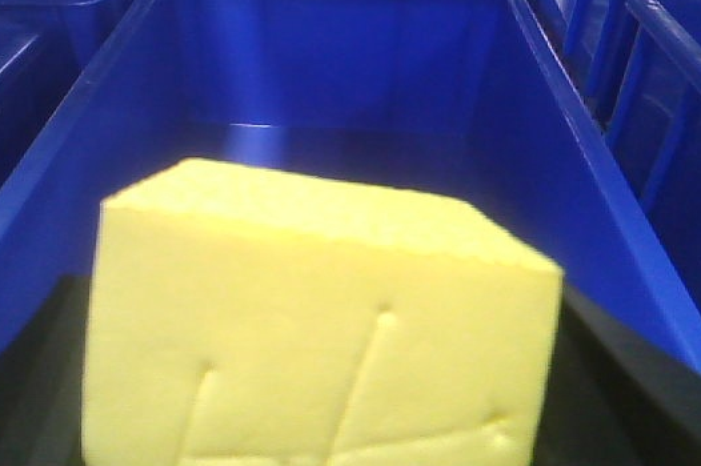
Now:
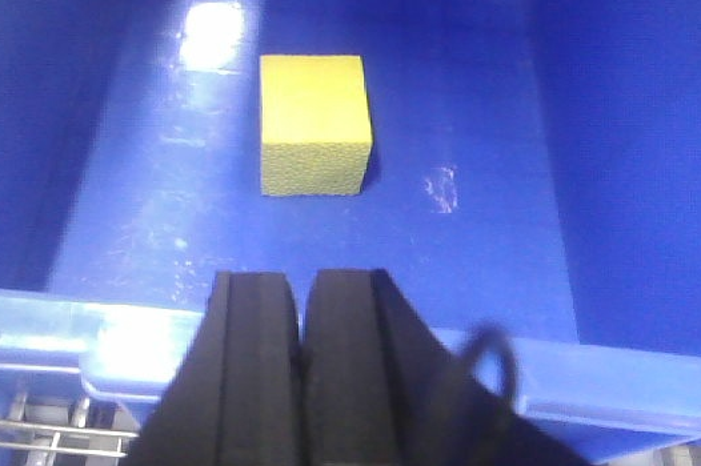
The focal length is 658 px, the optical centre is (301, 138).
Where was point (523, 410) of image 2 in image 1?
hidden
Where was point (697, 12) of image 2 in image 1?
[584, 194]
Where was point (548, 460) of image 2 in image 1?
on the gripper
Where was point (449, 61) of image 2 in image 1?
hidden
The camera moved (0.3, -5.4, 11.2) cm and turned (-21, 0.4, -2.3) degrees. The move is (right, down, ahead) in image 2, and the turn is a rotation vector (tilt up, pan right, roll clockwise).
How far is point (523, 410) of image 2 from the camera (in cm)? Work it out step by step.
In image 1: hidden, so can't triangulate
Estimated depth ≈ 17.9 cm
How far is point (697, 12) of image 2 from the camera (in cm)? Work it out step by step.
In image 1: (584, 194)
Lens distortion: small
Corrected for the turn = (584, 194) rotated by (21, -0.4, 2.3) degrees = (590, -40)
Disparity in x = 590 − 697 = -107 px
Pixels from centre = 590 − 301 = 289 px
Depth = (focal length × move right − pixels from centre × move ahead) / disparity = (658 × 0.3 − 289 × 11.2) / (-107) = (197.4 − 3236.8) / (-107) = -3039.4 / (-107) = 28.4 cm
